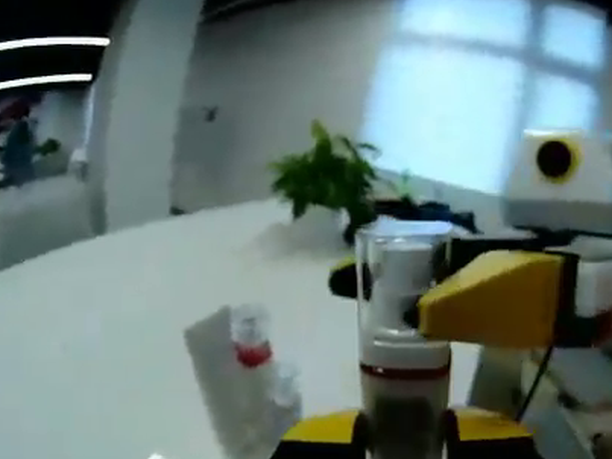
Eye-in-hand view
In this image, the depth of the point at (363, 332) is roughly 94 millimeters.
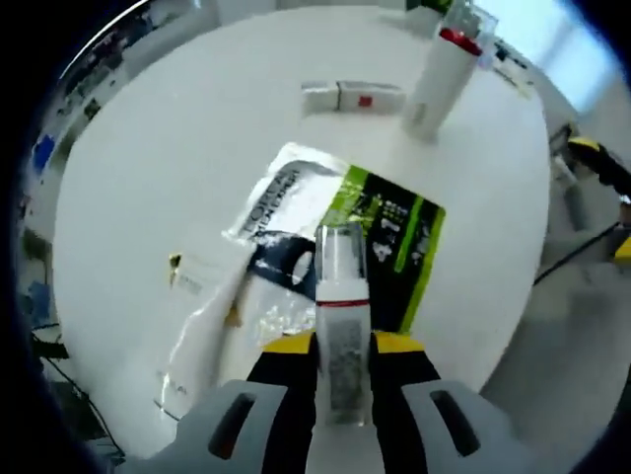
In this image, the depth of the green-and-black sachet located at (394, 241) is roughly 159 millimeters.
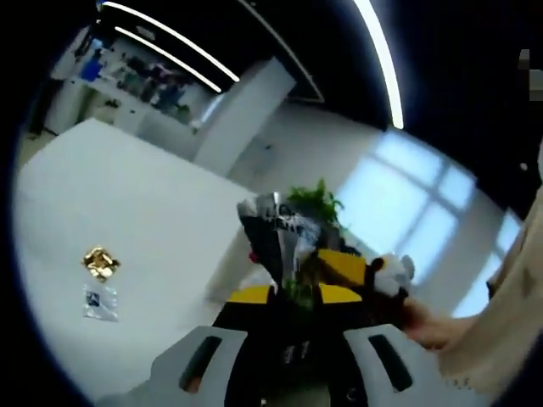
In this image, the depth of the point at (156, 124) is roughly 845 millimeters.
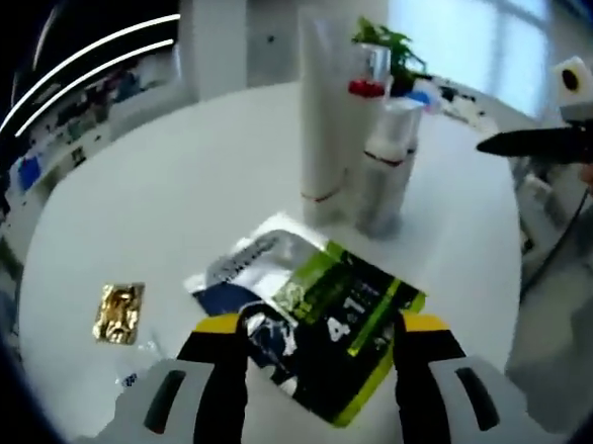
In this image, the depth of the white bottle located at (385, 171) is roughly 140 millimeters.
